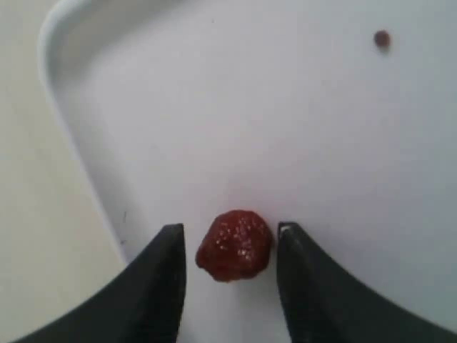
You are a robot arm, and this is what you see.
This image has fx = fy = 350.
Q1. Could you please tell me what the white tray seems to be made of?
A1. Smooth plastic, it seems

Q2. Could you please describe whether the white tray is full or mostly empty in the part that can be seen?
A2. The visible part of the tray is mostly empty.

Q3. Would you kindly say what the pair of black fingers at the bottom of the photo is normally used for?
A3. They are normally used for gripping and picking up objects.

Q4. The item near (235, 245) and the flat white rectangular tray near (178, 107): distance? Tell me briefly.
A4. 5 centimeters or so.

